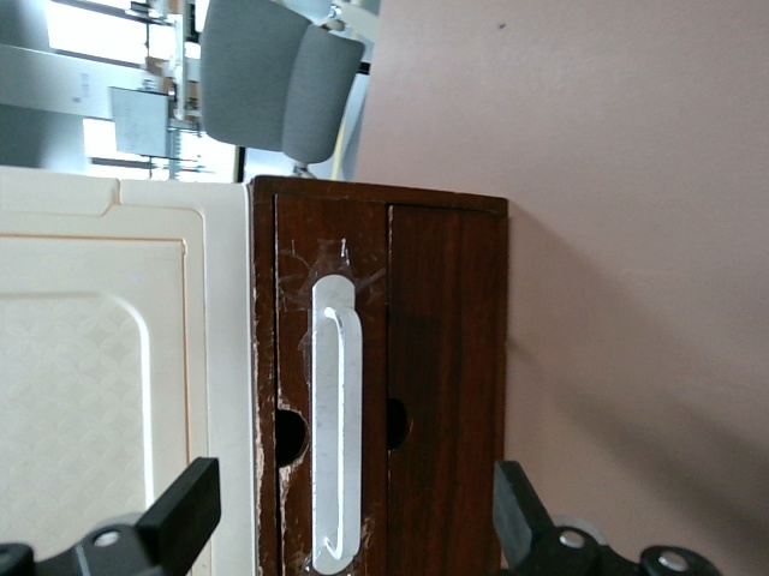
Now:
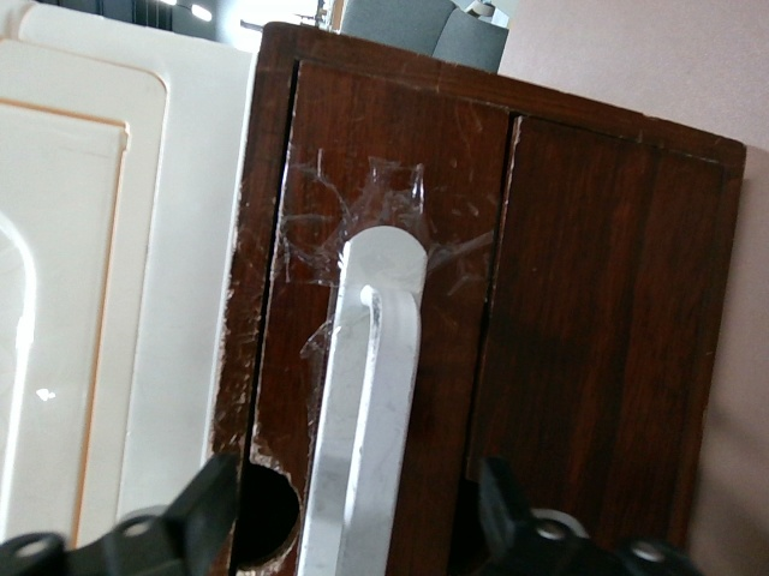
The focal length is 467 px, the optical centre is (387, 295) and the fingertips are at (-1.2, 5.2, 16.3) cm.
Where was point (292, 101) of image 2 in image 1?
[274, 216]
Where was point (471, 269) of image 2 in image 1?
[377, 289]
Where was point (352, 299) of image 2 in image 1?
[320, 315]
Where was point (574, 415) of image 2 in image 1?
[439, 355]
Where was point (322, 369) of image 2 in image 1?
[310, 353]
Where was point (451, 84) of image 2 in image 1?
[353, 193]
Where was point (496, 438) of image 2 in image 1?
[402, 374]
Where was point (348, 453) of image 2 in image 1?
[333, 391]
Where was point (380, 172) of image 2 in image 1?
[324, 246]
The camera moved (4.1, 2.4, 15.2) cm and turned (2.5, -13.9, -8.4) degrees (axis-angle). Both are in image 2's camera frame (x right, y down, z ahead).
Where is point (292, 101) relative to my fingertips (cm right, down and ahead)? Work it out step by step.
In image 1: (274, 216)
Lens distortion: small
With the camera's turn undone = (274, 216) rotated by (-2.5, 13.9, 8.4) degrees = (400, 232)
Disparity in y = 232 − 101 = 131 px
Pixels from centre = 232 − 295 = -63 px
Depth = (focal length × move down − pixels from centre × move ahead) / disparity = (467 × 2.4 − (-63) × 15.2) / 131 = (1120.8 − (-957.6)) / 131 = 2078.4 / 131 = 15.9 cm
Right of the camera = (x − centre x) × depth / focal length = (292 − 387) × 15.9 / 467 = -3.2 cm
Down from the camera = (y − centre y) × depth / focal length = (101 − 295) × 15.9 / 467 = -6.6 cm
From the fingertips = (right, down, depth) − fingertips = (-3.2, -6.6, 15.9) − (-1.2, 5.2, 16.3) = (-2.0, -11.8, -0.4) cm
Would the fingertips close on that exact spot? no
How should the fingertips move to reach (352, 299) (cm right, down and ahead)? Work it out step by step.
In image 1: (320, 315)
Lens distortion: small
With the camera's turn undone = (320, 315) rotated by (-2.5, 13.9, 8.4) degrees = (430, 334)
Disparity in x = 430 − 352 = 78 px
Pixels from centre = 430 − 387 = 43 px
Depth = (focal length × move right − pixels from centre × move ahead) / disparity = (467 × 4.1 − 43 × 15.2) / 78 = (1914.7 − 653.6) / 78 = 1261.1 / 78 = 16.2 cm
Right of the camera = (x − centre x) × depth / focal length = (352 − 387) × 16.2 / 467 = -1.2 cm
Down from the camera = (y − centre y) × depth / focal length = (299 − 295) × 16.2 / 467 = 0.1 cm
From the fingertips = (right, down, depth) − fingertips = (-1.2, 0.1, 16.2) − (-1.2, 5.2, 16.3) = (0.0, -5.1, -0.1) cm
Would the fingertips close on that exact spot? no
